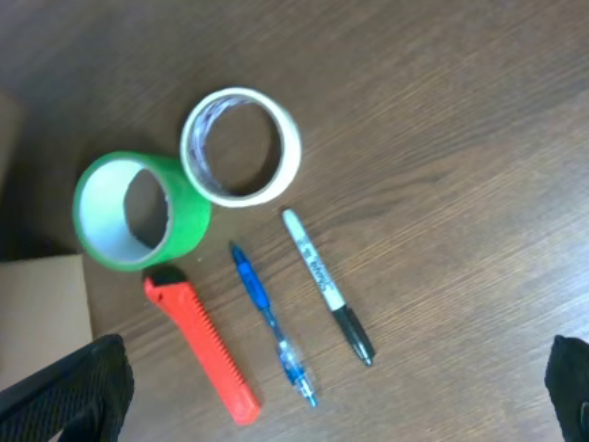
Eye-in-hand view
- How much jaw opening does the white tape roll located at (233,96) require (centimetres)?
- 9.4 centimetres
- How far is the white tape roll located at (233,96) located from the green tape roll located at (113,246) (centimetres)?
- 15.3 centimetres
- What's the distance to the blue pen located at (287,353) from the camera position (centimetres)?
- 35.4 centimetres
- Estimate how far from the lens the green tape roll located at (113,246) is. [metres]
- 0.349 metres
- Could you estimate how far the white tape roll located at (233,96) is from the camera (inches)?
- 13.4 inches
